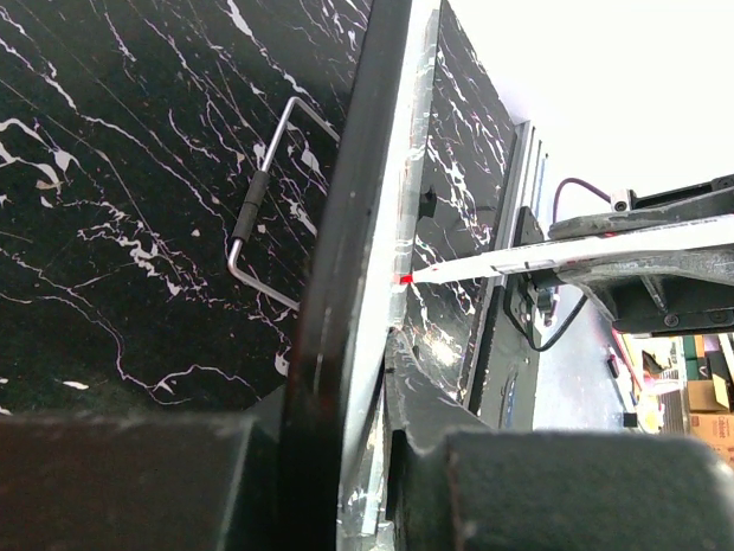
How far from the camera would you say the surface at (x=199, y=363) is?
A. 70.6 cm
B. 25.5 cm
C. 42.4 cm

B. 25.5 cm

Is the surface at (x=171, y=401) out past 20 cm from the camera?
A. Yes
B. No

A. Yes

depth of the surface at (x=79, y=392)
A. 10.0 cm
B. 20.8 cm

B. 20.8 cm

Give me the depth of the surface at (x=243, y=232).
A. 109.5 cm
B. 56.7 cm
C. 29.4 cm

C. 29.4 cm

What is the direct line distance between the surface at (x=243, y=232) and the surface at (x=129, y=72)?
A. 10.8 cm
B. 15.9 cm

A. 10.8 cm

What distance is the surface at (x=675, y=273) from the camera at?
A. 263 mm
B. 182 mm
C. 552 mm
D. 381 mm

B. 182 mm

